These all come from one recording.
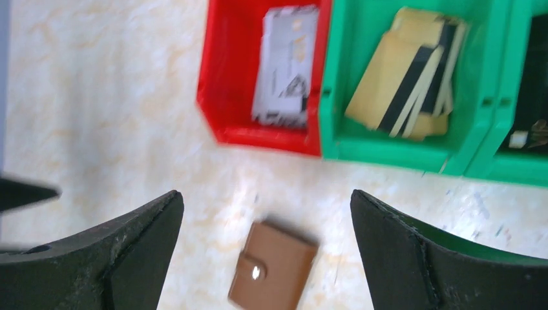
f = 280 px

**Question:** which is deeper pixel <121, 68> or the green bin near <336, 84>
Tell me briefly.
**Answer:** Pixel <121, 68>.

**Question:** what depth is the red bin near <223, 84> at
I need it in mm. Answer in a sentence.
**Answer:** The red bin near <223, 84> sits about 292 millimetres away.

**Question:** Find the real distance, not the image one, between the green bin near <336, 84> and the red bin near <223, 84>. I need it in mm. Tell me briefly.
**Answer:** Approximately 122 millimetres.

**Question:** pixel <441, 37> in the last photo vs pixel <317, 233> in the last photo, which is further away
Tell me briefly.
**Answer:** Probably pixel <317, 233> in the last photo.

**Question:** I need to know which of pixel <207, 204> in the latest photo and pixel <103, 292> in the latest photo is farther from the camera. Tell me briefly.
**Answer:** Probably pixel <207, 204> in the latest photo.

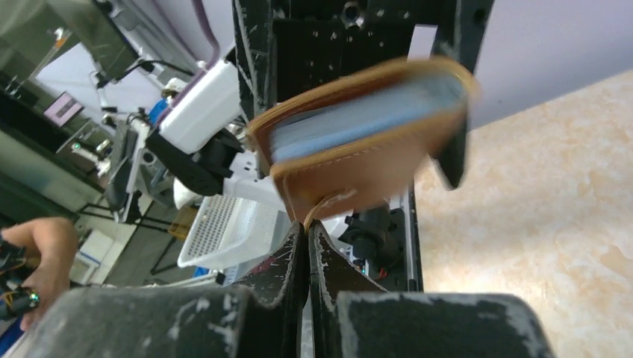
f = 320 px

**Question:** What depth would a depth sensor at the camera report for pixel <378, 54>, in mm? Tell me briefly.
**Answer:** About 190 millimetres from the camera.

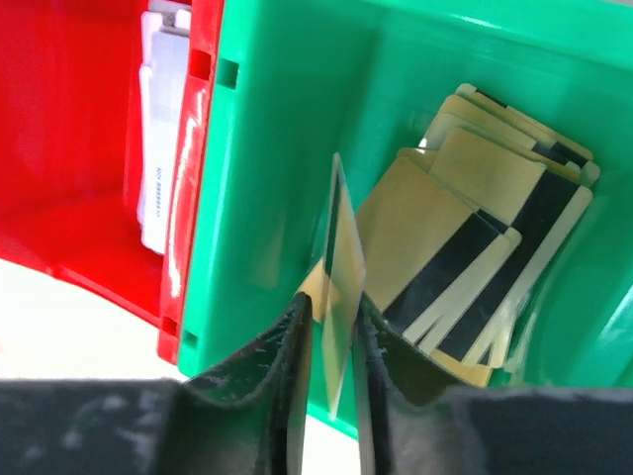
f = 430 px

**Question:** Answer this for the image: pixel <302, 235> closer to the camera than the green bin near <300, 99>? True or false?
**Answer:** false

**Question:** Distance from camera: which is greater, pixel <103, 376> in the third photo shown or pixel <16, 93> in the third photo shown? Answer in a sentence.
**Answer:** That's pixel <103, 376> in the third photo shown.

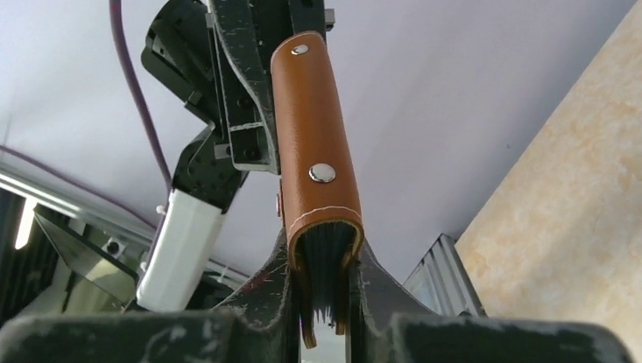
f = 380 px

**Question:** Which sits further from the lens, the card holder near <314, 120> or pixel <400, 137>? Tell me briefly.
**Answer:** Probably pixel <400, 137>.

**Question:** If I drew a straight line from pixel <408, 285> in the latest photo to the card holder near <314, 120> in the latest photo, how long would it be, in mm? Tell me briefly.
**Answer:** Close to 732 millimetres.

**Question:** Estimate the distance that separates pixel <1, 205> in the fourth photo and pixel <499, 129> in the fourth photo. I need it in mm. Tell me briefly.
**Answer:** 3833 millimetres or so.

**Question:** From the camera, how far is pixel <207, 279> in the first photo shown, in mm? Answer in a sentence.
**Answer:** Pixel <207, 279> in the first photo shown sits about 356 millimetres away.

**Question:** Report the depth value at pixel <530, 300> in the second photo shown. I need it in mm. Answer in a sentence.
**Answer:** I'd estimate 417 millimetres.

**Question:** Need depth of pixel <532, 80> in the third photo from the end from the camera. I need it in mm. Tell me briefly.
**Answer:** Depth: 621 millimetres.

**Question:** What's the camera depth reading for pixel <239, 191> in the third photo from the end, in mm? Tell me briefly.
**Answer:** Estimated at 503 millimetres.

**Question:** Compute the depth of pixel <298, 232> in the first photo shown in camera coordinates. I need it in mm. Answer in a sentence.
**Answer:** Its depth is about 316 millimetres.

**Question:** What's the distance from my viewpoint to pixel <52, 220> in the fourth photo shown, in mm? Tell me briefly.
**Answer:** About 644 millimetres from the camera.

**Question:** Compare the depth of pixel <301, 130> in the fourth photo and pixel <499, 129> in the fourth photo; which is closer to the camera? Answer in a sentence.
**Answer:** That's pixel <301, 130> in the fourth photo.

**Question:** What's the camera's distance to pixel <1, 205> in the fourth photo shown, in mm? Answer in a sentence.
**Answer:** I'd estimate 3158 millimetres.

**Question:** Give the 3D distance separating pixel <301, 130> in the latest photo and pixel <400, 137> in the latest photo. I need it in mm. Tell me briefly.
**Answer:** approx 588 millimetres

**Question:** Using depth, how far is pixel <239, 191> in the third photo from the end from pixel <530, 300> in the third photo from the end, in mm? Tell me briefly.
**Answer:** Estimated: 431 millimetres.

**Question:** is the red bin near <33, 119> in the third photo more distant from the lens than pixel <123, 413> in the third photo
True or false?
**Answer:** true

